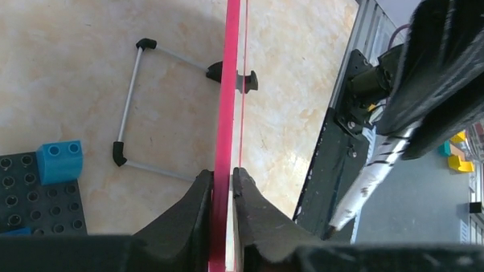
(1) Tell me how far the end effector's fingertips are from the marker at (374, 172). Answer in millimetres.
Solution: about 69 millimetres
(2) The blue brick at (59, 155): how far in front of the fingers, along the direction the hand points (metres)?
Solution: about 0.090 metres
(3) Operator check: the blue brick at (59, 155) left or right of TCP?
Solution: left
